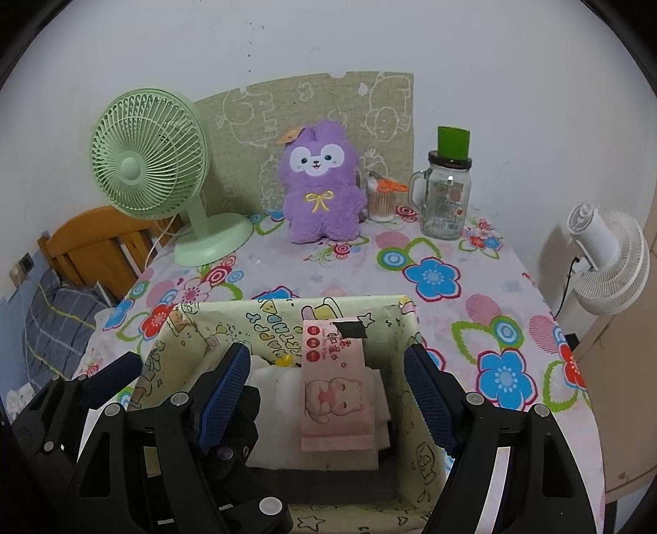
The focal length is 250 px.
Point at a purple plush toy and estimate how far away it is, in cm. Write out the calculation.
Position in the image: (325, 201)
Endpoints: (284, 186), (356, 178)
Apparent span = sqrt((356 - 284)^2 + (186 - 178)^2) = 72 px
Physical span ≈ 12.0 cm
Distance from the camera = focal length * physical span / apparent span = 250 * 12.0 / 72 = 41.7 cm
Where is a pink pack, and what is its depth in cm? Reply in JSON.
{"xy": [338, 416], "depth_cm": 12.7}
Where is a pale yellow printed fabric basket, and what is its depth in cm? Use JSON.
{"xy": [267, 327], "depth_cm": 19.4}
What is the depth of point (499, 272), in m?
0.32
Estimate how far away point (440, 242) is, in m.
0.39
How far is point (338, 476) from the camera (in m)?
0.16
